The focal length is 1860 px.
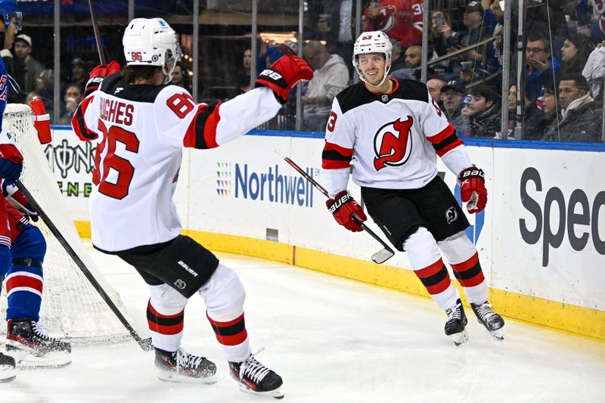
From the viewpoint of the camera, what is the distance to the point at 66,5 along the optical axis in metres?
15.2

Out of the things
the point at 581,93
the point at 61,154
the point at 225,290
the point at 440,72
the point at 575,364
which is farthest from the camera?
the point at 61,154

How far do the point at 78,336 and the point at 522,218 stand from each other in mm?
2168

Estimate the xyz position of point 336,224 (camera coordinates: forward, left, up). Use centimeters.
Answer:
(1084, -20, -13)

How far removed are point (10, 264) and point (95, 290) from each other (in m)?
1.25

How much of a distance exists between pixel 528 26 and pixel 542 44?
189mm

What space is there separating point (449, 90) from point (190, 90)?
4.66 meters

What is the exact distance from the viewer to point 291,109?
1250cm

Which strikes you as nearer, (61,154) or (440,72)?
(440,72)

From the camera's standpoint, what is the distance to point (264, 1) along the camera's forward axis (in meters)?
13.0

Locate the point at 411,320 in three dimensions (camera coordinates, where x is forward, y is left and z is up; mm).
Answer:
(8430, -492, -542)

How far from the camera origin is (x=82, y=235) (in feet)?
46.9

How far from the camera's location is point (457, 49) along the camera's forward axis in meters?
9.90

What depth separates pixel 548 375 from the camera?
6.59 meters

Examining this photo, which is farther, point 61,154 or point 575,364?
point 61,154

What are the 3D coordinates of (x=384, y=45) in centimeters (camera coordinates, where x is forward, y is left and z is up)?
(729, -32, 61)

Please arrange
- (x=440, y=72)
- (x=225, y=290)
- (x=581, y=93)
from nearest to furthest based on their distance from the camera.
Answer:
(x=225, y=290)
(x=581, y=93)
(x=440, y=72)

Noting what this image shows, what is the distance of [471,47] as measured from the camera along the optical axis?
9.70m

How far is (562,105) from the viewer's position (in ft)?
27.8

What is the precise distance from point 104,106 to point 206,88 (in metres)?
8.49

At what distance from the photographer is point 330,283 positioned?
10422 millimetres

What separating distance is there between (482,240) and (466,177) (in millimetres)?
1486
